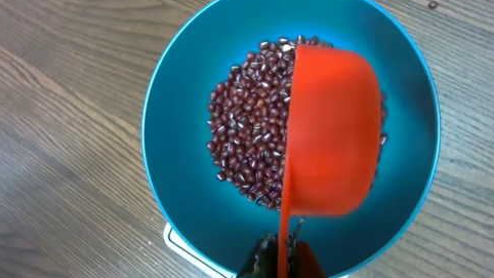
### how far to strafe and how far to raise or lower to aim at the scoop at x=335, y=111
Right by 13 mm and up by 36 mm

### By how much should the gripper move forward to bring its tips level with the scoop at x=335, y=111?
21 mm

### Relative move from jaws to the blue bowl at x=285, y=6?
Left by 4 mm, up by 58 mm and forward by 146 mm

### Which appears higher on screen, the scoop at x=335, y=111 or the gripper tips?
The scoop at x=335, y=111

